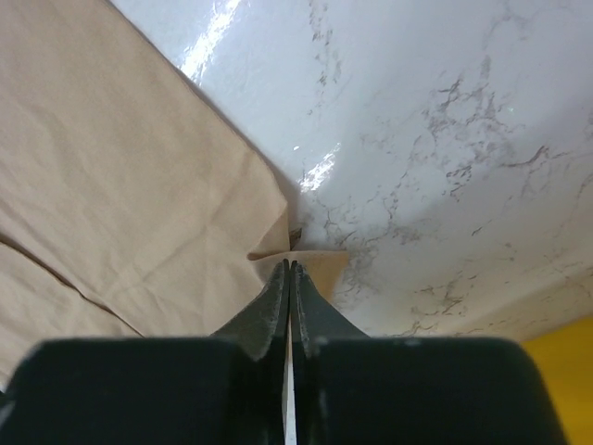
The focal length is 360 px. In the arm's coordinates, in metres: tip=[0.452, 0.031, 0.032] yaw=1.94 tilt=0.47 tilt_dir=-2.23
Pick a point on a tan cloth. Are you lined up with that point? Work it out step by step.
Tan cloth: at (143, 215)
Where the gripper would land: (300, 252)
Gap right in the picture ≈ -0.083 m
Gap up in the picture ≈ 0.007 m
Picture right, in the arm's axes = (cos(yaw), sin(yaw)) = (cos(1.94), sin(1.94)) = (-0.361, 0.933)
Picture up, in the arm's axes = (-sin(yaw), cos(yaw)) = (-0.933, -0.361)
Move = gap right * picture right + gap up * picture up = -0.083 * (-0.361, 0.933) + 0.007 * (-0.933, -0.361) = (0.023, -0.080) m
Goal = tip + move = (0.452, 0.031) + (0.023, -0.080) = (0.475, -0.049) m
Distance to move = sqrt(0.023^2 + (-0.080)^2) = 0.083 m
Lined up (within 0.02 m)? 0.083 >= 0.02, so no
